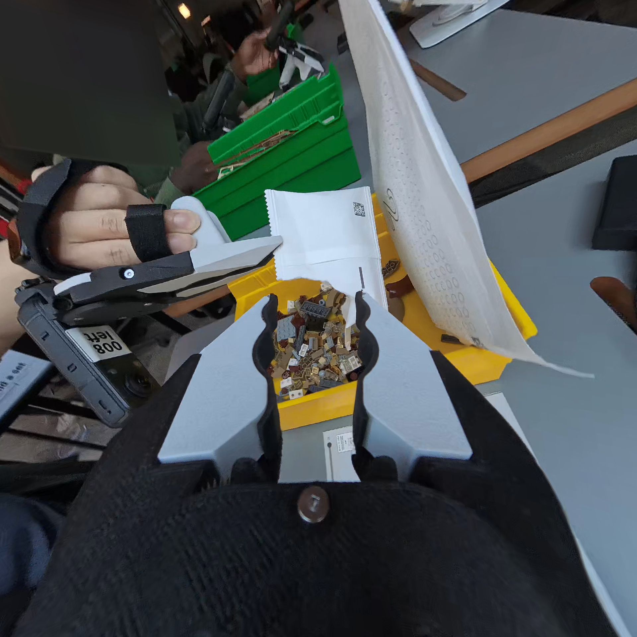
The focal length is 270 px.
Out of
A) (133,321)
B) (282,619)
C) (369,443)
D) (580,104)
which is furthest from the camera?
(133,321)

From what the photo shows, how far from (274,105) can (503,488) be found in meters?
0.61

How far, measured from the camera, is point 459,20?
55.1 centimetres

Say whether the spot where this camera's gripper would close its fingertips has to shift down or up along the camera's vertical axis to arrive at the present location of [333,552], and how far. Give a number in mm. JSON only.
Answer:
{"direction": "down", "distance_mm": 52}

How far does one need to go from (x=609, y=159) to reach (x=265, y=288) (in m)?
0.43

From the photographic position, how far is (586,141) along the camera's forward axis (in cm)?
32.4

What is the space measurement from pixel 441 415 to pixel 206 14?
5896mm

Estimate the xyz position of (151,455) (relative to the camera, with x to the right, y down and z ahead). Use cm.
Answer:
(-3.9, 3.2, 6.2)

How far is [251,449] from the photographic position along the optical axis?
0.07m

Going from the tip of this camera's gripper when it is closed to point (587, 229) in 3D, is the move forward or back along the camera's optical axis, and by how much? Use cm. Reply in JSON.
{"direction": "forward", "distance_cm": 12.0}

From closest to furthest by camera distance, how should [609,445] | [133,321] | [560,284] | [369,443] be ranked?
[369,443]
[609,445]
[560,284]
[133,321]

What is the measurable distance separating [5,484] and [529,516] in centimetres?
78.0

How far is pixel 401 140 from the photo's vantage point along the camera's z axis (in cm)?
15.4

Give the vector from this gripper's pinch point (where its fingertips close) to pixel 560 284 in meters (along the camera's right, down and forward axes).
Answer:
(0.235, -0.019, 0.105)

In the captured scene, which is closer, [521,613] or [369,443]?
[521,613]

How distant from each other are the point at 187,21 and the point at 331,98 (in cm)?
531.2

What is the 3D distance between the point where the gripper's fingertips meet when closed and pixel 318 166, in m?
0.31

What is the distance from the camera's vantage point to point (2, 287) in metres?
0.25

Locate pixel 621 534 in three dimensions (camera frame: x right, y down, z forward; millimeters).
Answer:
(190, 136, 168)

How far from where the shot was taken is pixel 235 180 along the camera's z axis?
0.39 m

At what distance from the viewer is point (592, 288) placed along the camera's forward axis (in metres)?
0.24

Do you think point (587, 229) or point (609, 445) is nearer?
point (609, 445)

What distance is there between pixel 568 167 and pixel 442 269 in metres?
0.34

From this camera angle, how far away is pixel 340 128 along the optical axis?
345 millimetres

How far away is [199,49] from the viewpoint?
369.2 centimetres

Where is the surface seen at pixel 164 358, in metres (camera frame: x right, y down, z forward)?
(-1.052, 0.271, 1.824)

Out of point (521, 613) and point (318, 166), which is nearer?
point (521, 613)
